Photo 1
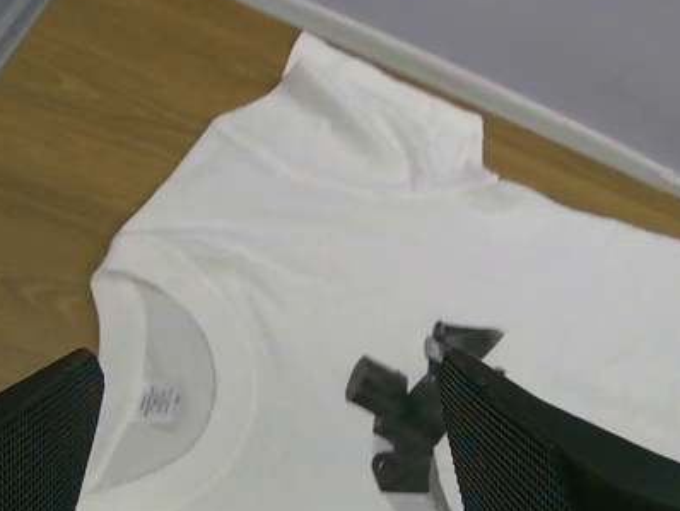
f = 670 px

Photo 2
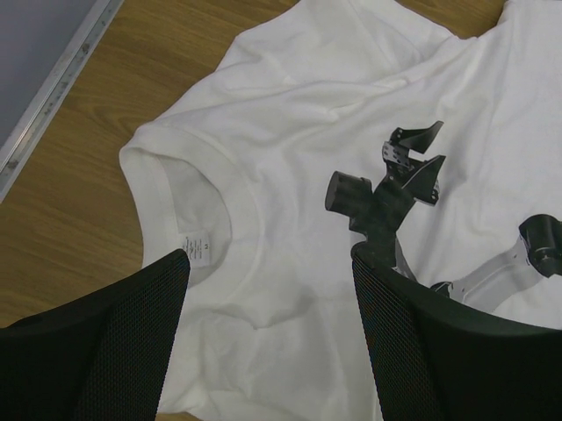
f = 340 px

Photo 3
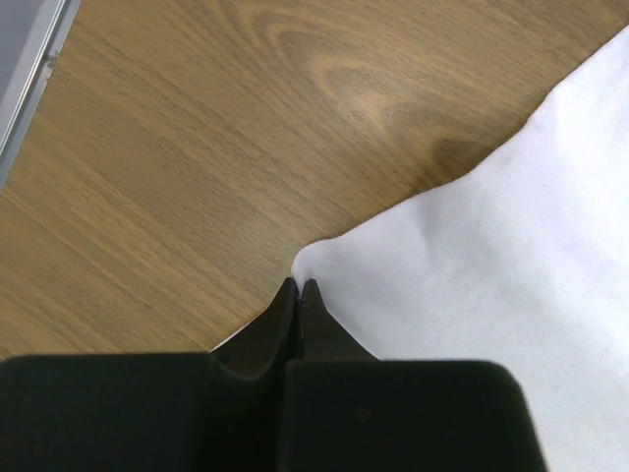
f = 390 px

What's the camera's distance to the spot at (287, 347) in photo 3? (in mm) 84
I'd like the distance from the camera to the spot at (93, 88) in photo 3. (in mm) 155
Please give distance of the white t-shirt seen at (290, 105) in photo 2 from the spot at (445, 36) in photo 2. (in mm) 179
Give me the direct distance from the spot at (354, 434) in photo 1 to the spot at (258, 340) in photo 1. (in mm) 87
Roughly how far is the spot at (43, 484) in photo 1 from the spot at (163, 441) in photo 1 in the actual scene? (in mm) 289
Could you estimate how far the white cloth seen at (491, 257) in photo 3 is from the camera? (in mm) 133
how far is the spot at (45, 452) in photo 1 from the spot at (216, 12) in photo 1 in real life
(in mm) 515
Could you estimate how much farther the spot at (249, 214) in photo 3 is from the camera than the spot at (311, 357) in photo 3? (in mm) 76
